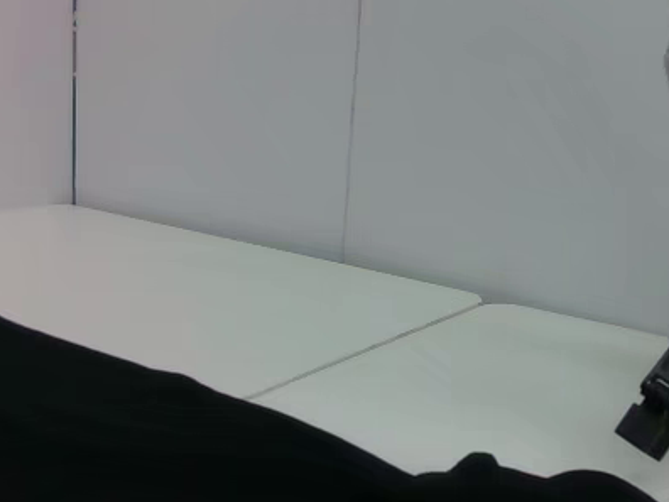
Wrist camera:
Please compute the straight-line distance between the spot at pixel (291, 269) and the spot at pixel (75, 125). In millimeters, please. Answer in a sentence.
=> Taking depth into account, the spot at pixel (291, 269) and the spot at pixel (75, 125) are 373 millimeters apart.
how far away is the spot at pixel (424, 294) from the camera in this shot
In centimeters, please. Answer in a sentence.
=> The spot at pixel (424, 294) is at a depth of 96 centimeters.
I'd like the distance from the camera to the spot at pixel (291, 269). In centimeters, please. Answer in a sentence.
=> Relative to the camera, the spot at pixel (291, 269) sits at a depth of 102 centimeters.
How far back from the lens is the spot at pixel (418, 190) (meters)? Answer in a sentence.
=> The spot at pixel (418, 190) sits 1.00 meters from the camera.
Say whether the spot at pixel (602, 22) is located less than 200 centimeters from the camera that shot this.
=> Yes.
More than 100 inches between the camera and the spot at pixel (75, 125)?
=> No.
